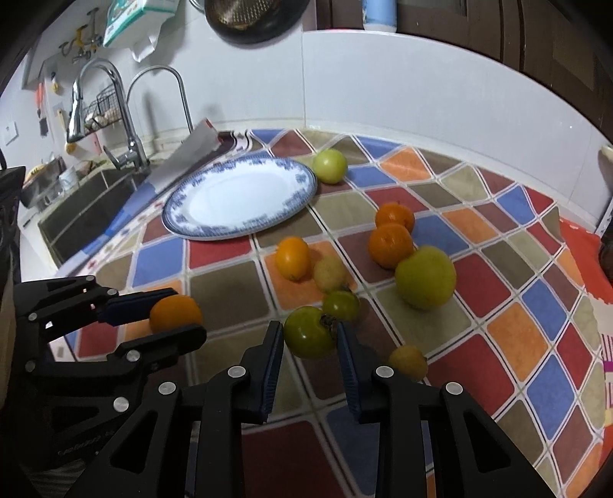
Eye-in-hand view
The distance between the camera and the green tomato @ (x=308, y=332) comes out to 11.7cm.
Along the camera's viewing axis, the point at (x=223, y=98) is 40.7cm out.
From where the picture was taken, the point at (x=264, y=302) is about 19.0cm away.
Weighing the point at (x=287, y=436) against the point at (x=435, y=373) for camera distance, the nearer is the point at (x=287, y=436).
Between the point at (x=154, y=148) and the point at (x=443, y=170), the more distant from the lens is the point at (x=154, y=148).
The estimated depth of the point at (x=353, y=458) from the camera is 10.7cm.
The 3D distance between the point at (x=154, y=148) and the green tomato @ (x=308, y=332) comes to 77.1cm.
